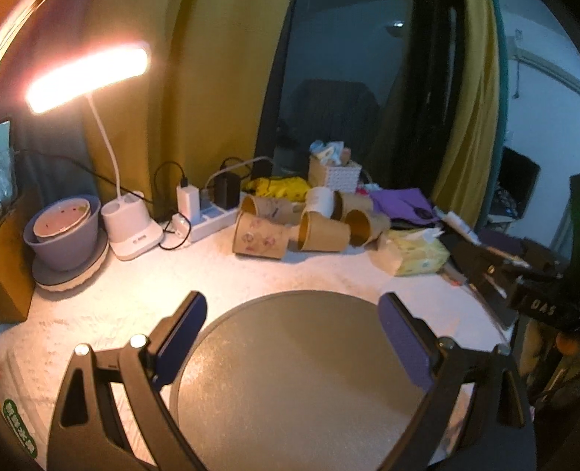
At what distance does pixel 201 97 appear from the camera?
1.047 ft

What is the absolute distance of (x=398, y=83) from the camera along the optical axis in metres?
0.79

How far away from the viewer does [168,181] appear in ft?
1.24

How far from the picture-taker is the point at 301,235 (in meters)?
0.40

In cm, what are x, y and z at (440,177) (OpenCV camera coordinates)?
(72.2, -27.7, 88.8)

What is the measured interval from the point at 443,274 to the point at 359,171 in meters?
0.30

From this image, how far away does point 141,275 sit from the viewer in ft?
0.94

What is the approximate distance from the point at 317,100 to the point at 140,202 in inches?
20.81

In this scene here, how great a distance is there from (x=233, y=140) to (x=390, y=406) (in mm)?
493

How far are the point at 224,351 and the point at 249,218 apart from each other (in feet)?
0.66

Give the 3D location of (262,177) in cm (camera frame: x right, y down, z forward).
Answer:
(-6.5, -13.9, 52.7)

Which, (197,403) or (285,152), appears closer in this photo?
(197,403)

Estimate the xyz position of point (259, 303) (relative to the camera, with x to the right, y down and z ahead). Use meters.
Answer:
(-0.040, 0.089, 0.284)

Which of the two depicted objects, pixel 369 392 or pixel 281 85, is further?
pixel 281 85

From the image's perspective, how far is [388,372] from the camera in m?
0.21

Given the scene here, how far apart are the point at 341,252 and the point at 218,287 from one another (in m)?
0.23

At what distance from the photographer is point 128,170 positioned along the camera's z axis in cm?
30.7

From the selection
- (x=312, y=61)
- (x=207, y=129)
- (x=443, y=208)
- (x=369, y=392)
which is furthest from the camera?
(x=443, y=208)

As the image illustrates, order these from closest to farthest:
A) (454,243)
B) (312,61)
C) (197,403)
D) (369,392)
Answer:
1. (197,403)
2. (369,392)
3. (454,243)
4. (312,61)

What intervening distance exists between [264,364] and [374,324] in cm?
15.2

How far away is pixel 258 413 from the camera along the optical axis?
0.527ft

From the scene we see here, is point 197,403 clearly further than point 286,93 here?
No

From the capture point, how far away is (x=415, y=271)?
0.36 metres
